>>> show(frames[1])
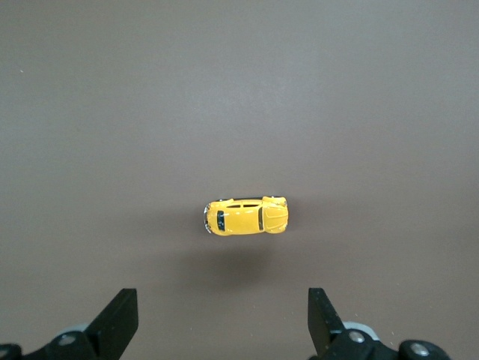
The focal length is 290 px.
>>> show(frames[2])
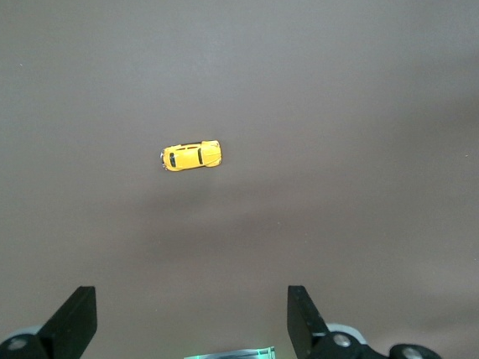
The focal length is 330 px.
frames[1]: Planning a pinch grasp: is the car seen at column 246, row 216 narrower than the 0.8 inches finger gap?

no

